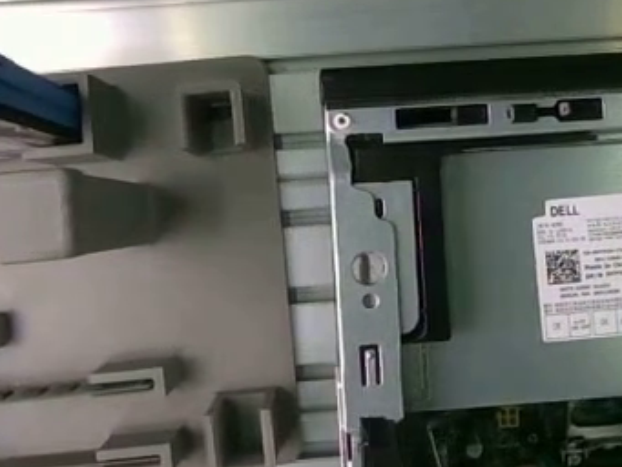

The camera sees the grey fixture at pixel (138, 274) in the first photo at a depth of 0.372 m.
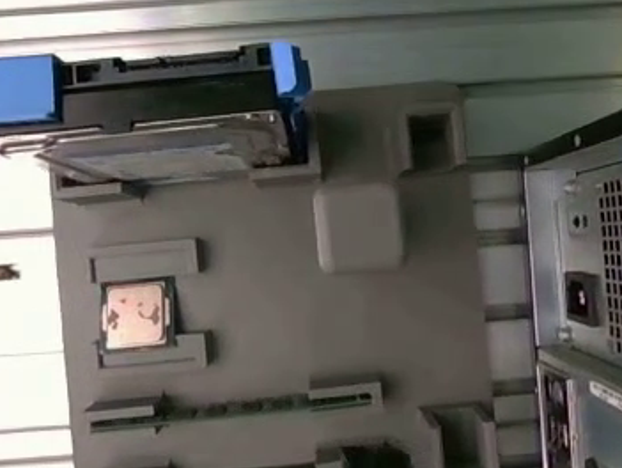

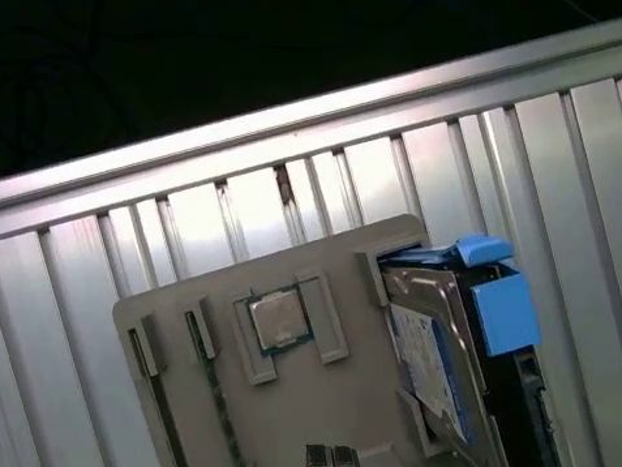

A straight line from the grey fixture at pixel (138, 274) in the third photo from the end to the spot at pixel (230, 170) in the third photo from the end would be 0.070 m long.
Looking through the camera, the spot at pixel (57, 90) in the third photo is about 1.108 m away.
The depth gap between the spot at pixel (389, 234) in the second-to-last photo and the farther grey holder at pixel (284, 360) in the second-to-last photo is 0.138 m.
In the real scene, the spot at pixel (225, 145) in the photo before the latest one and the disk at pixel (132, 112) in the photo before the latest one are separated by 0.051 m, point to point.
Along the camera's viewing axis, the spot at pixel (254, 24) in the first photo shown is 0.372 m out.
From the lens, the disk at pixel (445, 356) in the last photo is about 0.222 m away.
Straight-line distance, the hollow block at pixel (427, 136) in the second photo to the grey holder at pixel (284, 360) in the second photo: 0.136 m.
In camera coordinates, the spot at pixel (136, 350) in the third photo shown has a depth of 0.303 m.
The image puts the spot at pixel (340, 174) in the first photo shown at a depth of 0.202 m.
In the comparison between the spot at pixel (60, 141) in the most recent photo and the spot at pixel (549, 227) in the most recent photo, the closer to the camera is the spot at pixel (549, 227) in the most recent photo.
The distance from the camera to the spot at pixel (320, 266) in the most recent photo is 0.329 m.
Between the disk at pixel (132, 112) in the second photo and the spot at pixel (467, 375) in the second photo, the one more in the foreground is the disk at pixel (132, 112) in the second photo.
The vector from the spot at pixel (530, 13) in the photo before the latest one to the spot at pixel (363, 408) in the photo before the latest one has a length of 0.227 m.
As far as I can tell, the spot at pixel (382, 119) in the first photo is 0.205 m from the camera.
